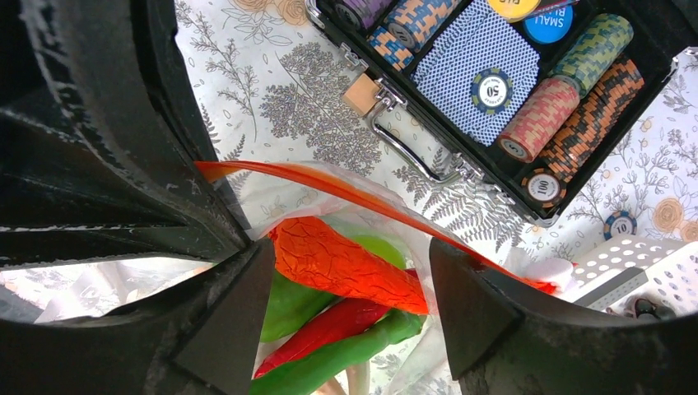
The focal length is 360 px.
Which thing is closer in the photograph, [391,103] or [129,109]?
[129,109]

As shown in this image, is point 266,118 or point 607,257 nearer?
point 266,118

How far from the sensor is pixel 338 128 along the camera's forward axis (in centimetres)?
33.0

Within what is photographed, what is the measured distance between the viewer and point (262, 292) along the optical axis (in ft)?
0.430

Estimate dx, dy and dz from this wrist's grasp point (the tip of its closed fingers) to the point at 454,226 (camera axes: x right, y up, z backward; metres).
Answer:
(0.104, -0.007, -0.210)

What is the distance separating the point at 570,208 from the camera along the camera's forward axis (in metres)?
0.378

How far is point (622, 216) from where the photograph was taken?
1.266 ft

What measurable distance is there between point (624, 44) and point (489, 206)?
185 millimetres

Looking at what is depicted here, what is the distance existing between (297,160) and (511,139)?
193mm

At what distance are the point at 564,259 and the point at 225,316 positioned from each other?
38.2 cm

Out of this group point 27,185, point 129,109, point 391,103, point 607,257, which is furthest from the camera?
point 607,257

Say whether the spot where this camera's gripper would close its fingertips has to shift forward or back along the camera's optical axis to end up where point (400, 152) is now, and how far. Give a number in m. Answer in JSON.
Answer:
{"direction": "forward", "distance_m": 0.183}

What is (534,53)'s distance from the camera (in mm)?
319

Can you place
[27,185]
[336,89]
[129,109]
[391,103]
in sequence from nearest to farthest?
[129,109]
[27,185]
[391,103]
[336,89]

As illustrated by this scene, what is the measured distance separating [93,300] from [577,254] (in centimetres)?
48.5

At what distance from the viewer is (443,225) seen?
358 mm

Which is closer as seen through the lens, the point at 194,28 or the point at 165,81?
the point at 165,81

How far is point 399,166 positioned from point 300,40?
14.5 centimetres

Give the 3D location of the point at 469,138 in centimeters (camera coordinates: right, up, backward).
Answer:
(10.7, 5.7, -32.5)

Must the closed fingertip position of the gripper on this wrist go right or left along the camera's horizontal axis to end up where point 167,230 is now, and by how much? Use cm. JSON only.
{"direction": "left", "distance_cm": 5.7}

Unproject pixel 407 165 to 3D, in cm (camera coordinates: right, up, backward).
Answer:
(5.3, 3.5, -34.4)

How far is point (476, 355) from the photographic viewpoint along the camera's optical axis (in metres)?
0.093

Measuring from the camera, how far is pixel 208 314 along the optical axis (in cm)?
8.5

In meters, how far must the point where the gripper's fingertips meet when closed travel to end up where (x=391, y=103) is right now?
0.185

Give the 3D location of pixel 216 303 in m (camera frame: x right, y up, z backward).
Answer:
(-0.034, -0.026, -0.090)

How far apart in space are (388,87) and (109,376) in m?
0.278

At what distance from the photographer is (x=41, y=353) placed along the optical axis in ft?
0.144
